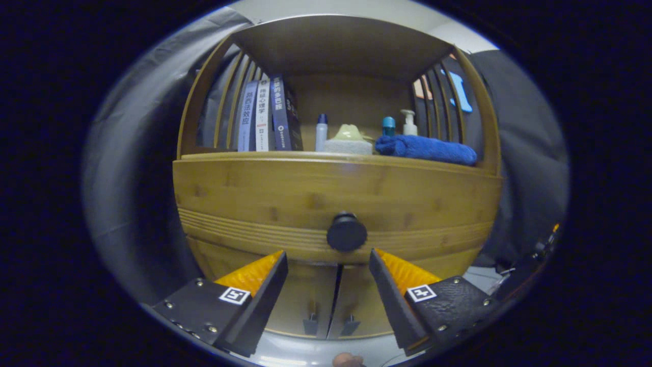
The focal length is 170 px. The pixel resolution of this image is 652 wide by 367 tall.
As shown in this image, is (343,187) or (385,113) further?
(385,113)

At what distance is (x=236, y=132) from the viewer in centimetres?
35.5

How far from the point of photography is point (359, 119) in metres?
0.499

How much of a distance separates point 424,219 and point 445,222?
37 mm

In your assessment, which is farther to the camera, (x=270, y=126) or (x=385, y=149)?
(x=270, y=126)

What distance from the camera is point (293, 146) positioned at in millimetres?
383

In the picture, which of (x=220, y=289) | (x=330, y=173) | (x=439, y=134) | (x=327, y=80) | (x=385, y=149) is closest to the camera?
(x=220, y=289)

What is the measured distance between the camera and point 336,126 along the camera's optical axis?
19.94 inches

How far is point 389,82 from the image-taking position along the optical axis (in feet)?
1.523

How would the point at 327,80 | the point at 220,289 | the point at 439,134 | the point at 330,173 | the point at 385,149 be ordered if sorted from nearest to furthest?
1. the point at 220,289
2. the point at 330,173
3. the point at 385,149
4. the point at 439,134
5. the point at 327,80

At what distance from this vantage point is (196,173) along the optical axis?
0.557 ft

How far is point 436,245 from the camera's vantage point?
0.569 ft

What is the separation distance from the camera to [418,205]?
16.9cm

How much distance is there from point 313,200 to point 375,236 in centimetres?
8.2

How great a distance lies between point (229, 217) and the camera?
17.5cm

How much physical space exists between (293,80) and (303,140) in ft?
0.941

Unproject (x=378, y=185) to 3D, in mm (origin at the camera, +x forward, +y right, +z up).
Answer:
(167, 51, 5)

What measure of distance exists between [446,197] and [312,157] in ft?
0.548

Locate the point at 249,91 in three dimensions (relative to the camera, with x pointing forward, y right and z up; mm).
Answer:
(336, -216, 307)

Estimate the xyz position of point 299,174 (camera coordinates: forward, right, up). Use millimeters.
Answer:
(167, -30, 18)

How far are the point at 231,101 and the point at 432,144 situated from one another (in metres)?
0.450

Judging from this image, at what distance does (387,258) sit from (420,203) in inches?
3.36
